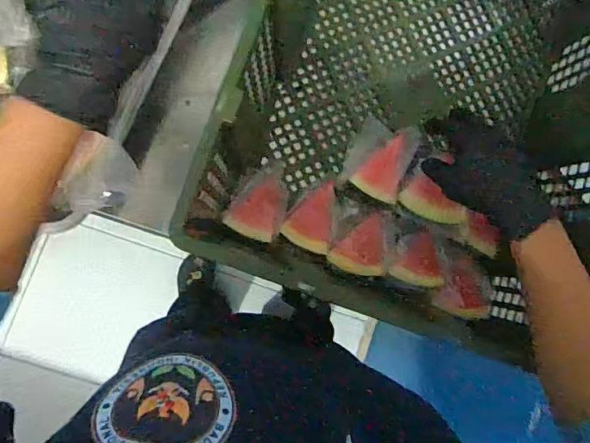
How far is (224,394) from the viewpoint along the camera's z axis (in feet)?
0.827

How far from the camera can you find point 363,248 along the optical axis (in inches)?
20.88

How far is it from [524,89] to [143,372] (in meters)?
0.567

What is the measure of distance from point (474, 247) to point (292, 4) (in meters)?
0.366

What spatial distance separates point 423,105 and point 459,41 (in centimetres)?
10.5

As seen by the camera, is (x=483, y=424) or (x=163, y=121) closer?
(x=483, y=424)

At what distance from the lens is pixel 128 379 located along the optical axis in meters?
0.257

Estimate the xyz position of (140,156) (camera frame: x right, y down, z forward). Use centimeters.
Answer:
(-18.7, -7.8, 56.9)

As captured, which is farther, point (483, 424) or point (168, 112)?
point (168, 112)

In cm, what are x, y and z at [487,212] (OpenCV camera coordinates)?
(22.6, -1.0, 53.8)

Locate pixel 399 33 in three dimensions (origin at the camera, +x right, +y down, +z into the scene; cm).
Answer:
(13.4, -23.9, 58.5)

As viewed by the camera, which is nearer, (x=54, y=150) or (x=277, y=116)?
(x=54, y=150)

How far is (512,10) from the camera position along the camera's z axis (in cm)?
60.0

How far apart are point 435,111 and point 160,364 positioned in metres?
0.454

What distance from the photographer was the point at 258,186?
0.525 metres

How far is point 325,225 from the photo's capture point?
20.85 inches

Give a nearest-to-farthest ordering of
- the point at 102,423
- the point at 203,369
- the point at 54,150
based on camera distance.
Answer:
the point at 102,423 < the point at 203,369 < the point at 54,150

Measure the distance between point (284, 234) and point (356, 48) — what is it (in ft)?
0.840

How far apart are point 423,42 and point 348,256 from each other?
0.960 feet

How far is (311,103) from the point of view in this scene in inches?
22.21

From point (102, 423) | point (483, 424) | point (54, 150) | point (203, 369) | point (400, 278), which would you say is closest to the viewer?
point (102, 423)

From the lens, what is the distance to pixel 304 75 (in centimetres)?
56.6

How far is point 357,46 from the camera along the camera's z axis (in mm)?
580
